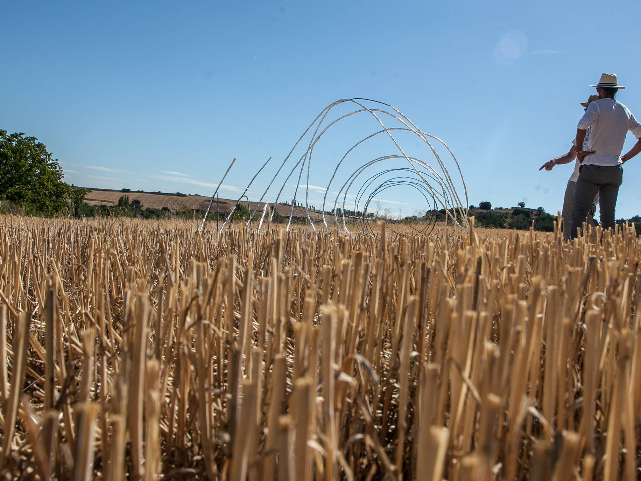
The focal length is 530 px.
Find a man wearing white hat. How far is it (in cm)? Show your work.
Pixel: (604, 153)
Edges: (576, 235), (615, 73)
Apparent span = √((615 − 576)² + (235 − 73)²) = 167 px
Real span ≈ 148.6 cm
Depth = focal length × real span ÷ apparent span = 530 × 148.6 ÷ 167 = 471.6 cm
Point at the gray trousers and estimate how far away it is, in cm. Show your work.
Pixel: (590, 191)
Edges: (576, 237), (607, 166)
Apparent span = √((607 − 576)² + (237 − 166)²) = 77 px
Real span ≈ 71.0 cm
Depth = focal length × real span ÷ apparent span = 530 × 71.0 ÷ 77 = 488.7 cm
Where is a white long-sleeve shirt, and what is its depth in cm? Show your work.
Pixel: (607, 130)
Edges: (599, 164), (615, 100)
Apparent span = √((615 − 599)² + (164 − 100)²) = 66 px
Real span ≈ 57.7 cm
Depth = focal length × real span ÷ apparent span = 530 × 57.7 ÷ 66 = 463.3 cm
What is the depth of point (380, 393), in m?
1.830
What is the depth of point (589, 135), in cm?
487.9
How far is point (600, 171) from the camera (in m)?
4.780
